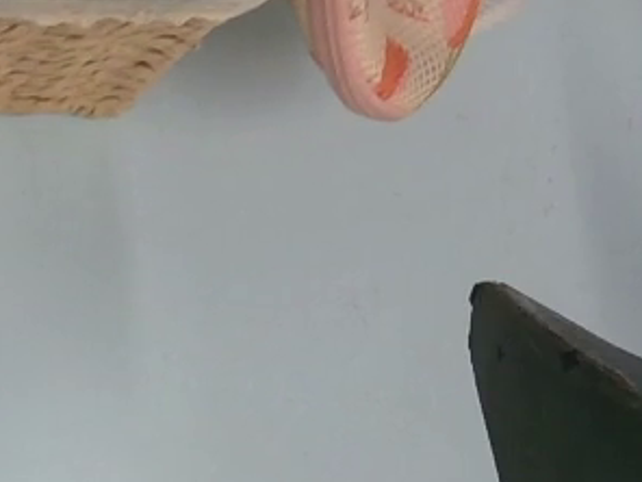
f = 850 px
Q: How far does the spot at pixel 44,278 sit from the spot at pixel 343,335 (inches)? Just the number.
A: 5.2
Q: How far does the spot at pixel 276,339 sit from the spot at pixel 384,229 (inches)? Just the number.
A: 2.9
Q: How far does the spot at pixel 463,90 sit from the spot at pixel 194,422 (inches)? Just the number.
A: 7.9
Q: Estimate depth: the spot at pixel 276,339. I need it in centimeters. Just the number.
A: 35.7
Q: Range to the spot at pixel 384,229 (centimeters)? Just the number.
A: 38.7
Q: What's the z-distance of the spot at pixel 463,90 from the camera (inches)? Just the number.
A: 16.3
